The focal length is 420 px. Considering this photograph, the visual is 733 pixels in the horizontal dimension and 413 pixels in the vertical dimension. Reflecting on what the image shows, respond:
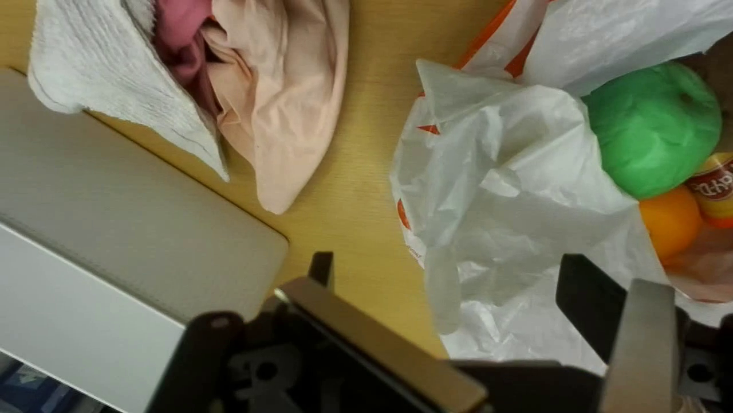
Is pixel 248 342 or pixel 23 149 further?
pixel 23 149

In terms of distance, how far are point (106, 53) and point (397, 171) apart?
218mm

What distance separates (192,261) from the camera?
1.356ft

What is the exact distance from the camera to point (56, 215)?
368 millimetres

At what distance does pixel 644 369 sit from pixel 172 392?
0.091 m

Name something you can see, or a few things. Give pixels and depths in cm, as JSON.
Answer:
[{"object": "orange fruit-like ball", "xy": [670, 221], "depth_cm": 30.2}, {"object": "green apple-like ball", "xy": [652, 129], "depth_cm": 21.6}, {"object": "crumpled white plastic bag", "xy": [504, 230], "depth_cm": 23.3}]

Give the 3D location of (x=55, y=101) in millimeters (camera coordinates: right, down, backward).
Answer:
(-255, -87, -342)

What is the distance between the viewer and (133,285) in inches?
14.40

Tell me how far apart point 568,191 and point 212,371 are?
0.207 meters

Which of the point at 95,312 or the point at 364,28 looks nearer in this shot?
the point at 364,28

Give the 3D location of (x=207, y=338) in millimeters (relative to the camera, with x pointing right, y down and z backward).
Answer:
(-37, 30, -95)

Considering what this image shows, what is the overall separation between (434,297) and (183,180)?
0.346 metres

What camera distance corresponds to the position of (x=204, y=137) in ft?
1.203

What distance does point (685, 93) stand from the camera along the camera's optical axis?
215mm

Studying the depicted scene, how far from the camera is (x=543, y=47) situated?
0.794 feet

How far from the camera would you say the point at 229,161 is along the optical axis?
44.9 cm

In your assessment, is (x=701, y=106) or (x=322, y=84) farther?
(x=322, y=84)

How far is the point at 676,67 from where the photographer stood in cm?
21.8
